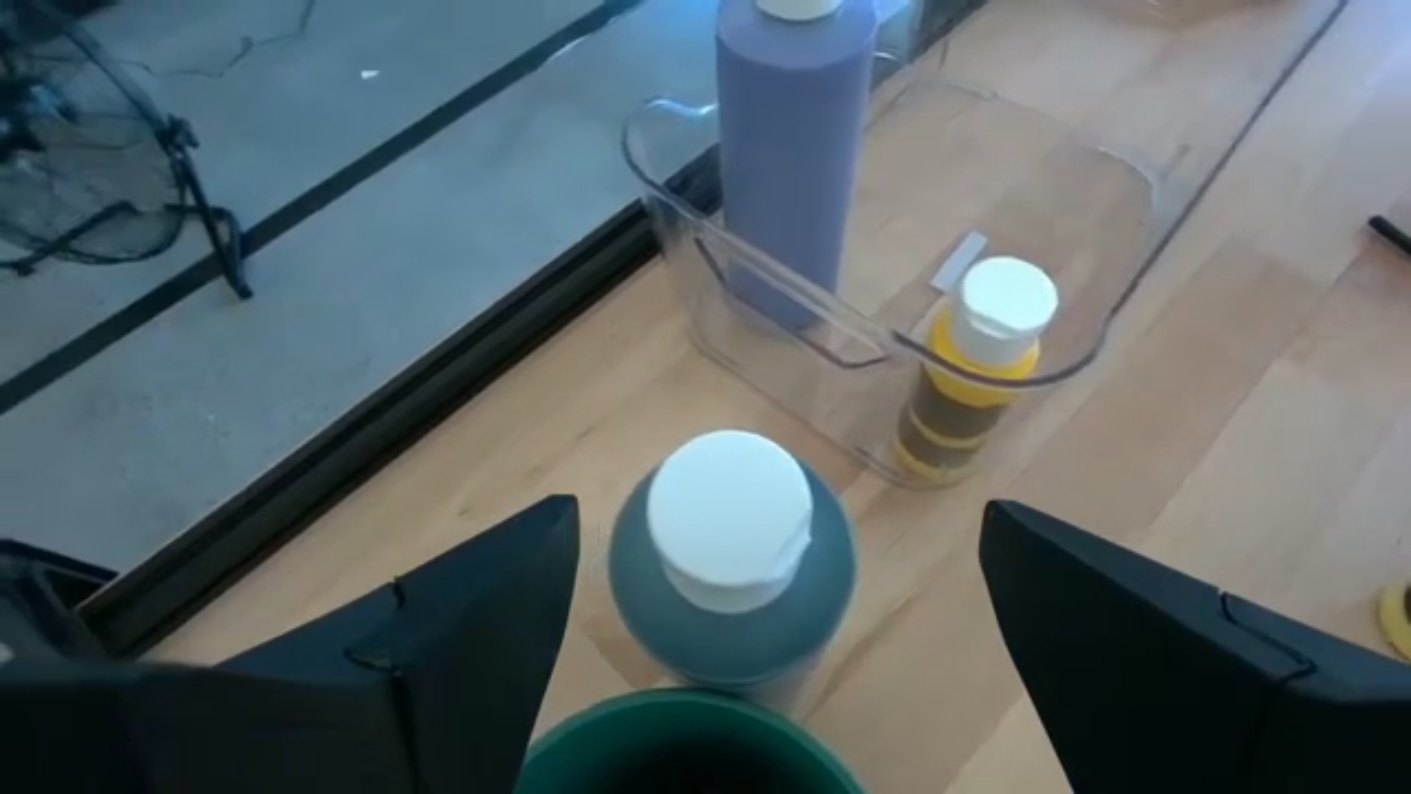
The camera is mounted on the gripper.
The camera defines the axes x right, y down, z forward. What's the position of the green cup relative to it in centimeters?
Answer: (-1.0, 7.4, 15.6)
